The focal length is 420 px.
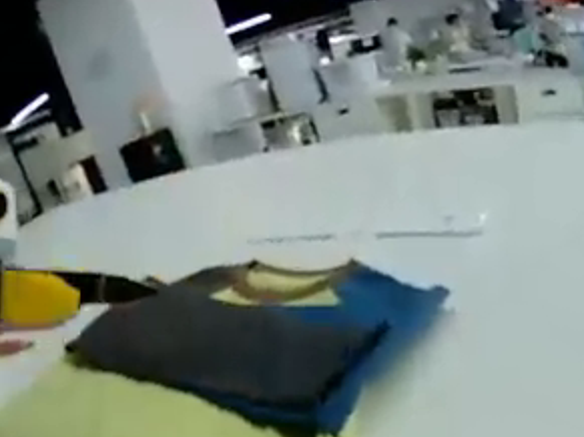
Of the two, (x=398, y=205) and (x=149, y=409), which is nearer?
(x=149, y=409)

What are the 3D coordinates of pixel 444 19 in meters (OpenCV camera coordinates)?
(2.465, -3.239, 5.867)

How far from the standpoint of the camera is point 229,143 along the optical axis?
3.071 m

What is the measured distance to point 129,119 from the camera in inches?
117.39

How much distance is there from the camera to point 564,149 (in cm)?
63.8

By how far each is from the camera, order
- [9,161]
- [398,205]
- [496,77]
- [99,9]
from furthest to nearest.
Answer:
[9,161], [99,9], [496,77], [398,205]

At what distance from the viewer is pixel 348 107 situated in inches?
96.12

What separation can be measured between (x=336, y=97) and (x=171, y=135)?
3.840ft

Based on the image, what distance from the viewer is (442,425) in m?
0.207

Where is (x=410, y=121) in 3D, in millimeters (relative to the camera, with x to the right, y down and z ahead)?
(887, -746, 3020)

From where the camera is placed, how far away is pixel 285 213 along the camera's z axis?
0.643 m

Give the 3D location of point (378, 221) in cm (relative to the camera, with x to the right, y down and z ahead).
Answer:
(10.7, 0.2, 51.7)

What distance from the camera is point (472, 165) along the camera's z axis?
25.65 inches

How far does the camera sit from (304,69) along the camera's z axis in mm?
2502

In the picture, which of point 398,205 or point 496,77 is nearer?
point 398,205

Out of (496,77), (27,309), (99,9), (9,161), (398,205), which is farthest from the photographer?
(9,161)

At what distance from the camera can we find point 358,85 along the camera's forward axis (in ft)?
7.895

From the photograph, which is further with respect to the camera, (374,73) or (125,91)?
(125,91)

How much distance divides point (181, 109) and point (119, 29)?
31.68 inches

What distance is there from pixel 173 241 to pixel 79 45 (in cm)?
304.9

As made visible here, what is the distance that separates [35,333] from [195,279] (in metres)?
0.239

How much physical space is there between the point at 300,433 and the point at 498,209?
0.374 metres

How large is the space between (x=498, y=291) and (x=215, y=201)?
63.2cm
